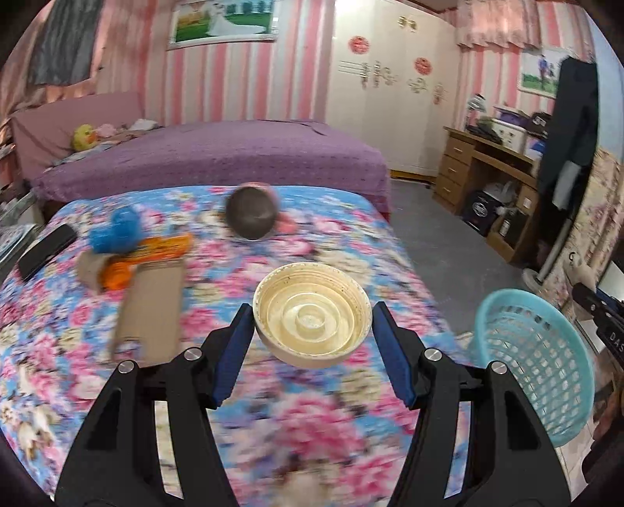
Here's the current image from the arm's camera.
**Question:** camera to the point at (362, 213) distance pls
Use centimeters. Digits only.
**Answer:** 41.3

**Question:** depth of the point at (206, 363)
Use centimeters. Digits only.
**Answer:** 6.8

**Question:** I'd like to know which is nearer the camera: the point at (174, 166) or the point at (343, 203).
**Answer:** point at (343, 203)

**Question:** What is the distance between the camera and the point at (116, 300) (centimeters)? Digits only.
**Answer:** 20.2

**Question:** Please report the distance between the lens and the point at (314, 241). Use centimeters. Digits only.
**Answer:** 33.1

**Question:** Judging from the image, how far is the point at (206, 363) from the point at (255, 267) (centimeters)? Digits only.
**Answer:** 21.3

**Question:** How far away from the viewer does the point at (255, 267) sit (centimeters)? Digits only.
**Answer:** 27.8

